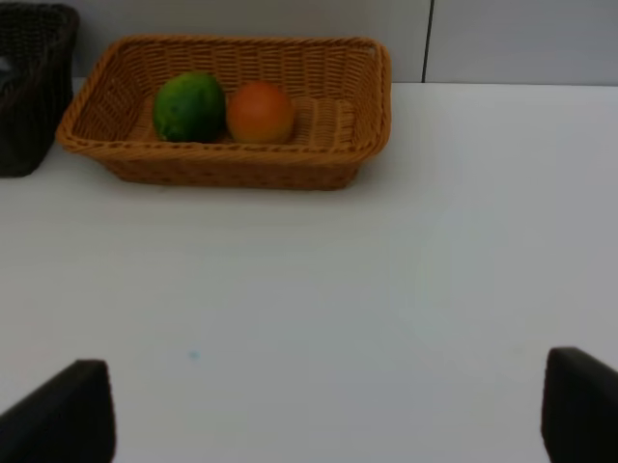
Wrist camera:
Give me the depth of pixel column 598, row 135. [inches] Pixel column 598, row 135 sits about 23.2in away.
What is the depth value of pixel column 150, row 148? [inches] About 19.9in from the camera.
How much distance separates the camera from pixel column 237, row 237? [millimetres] Approximately 514mm.
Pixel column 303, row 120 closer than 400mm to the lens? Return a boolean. False
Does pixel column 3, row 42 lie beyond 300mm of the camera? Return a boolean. True
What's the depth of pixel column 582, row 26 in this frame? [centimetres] Maybe 59.3cm.
